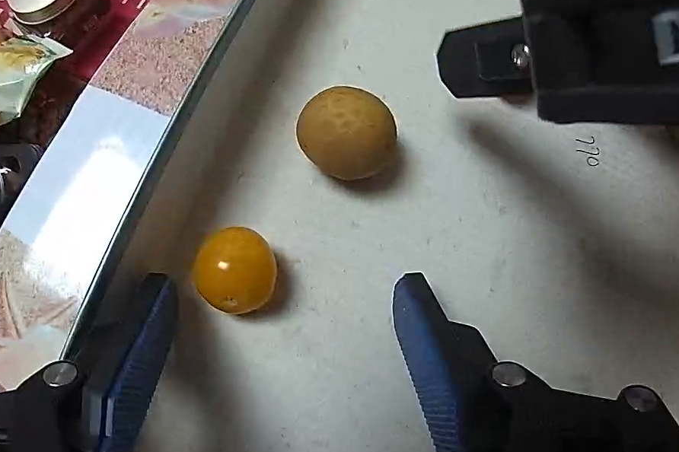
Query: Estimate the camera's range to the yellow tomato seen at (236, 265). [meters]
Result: around 0.113 m
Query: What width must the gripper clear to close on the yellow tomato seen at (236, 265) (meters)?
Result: around 0.021 m
